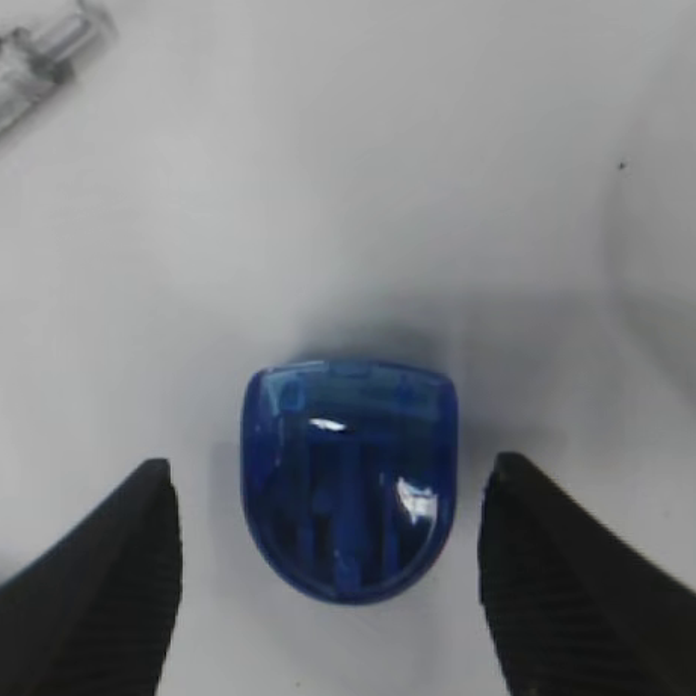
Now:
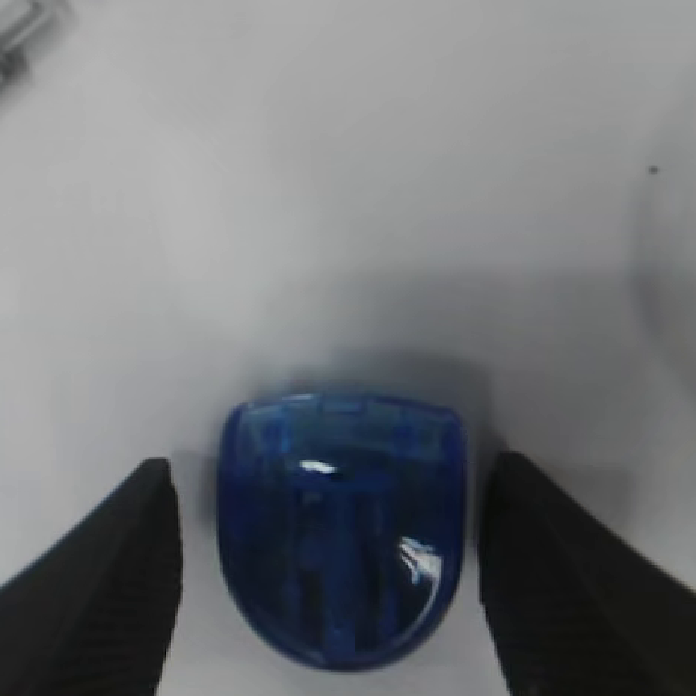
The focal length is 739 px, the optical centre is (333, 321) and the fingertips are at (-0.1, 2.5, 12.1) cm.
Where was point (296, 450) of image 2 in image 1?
[310, 409]
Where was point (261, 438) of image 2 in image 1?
[280, 399]
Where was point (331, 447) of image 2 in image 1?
[340, 406]
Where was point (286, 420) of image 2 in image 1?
[301, 383]
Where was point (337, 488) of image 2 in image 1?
[346, 442]
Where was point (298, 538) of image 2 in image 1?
[311, 486]
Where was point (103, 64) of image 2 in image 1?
[142, 74]
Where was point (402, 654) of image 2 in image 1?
[403, 588]
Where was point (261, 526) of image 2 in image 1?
[279, 476]
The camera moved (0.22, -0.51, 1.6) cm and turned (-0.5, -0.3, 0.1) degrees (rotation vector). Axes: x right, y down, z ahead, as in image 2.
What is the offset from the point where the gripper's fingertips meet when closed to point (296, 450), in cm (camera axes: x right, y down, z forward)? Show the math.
Same point in image 1: (310, 409)
Lens distortion: small
With the camera's turn undone = (310, 409) rotated by (0.5, 0.3, -0.1) degrees = (314, 402)
Disparity in y = 402 - 450 = -48 px
Pixels from centre = 402 - 321 = 81 px
Depth = (focal length × move down - pixels from centre × move ahead) / disparity = (739 × (-0.51) - 81 × 1.6) / (-48) = (-376.89 - 129.6) / (-48) = -506.49 / (-48) = 10.6 cm
Right of the camera = (x - centre x) × depth / focal length = (296 - 333) × 10.6 / 739 = -0.5 cm
Down from the camera = (y - centre y) × depth / focal length = (450 - 321) × 10.6 / 739 = 1.9 cm
Offset = (right, down, depth) - fingertips = (-0.5, 1.9, 10.6) - (-0.1, 2.5, 12.1) = (-0.4, -0.6, -1.5) cm
Between the fingers? maybe
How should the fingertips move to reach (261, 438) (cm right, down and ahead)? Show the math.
Same point in image 1: (280, 399)
Lens distortion: small
With the camera's turn undone = (280, 399) rotated by (0.5, 0.3, -0.1) degrees = (284, 393)
Disparity in y = 393 - 438 = -45 px
Pixels from centre = 393 - 321 = 72 px
Depth = (focal length × move down - pixels from centre × move ahead) / disparity = (739 × (-0.51) - 72 × 1.6) / (-45) = (-376.89 - 115.2) / (-45) = -492.09 / (-45) = 10.9 cm
Right of the camera = (x - centre x) × depth / focal length = (261 - 333) × 10.9 / 739 = -1.1 cm
Down from the camera = (y - centre y) × depth / focal length = (438 - 321) × 10.9 / 739 = 1.7 cm
Offset = (right, down, depth) - fingertips = (-1.1, 1.7, 10.9) - (-0.1, 2.5, 12.1) = (-1.0, -0.8, -1.2) cm
Between the fingers? maybe
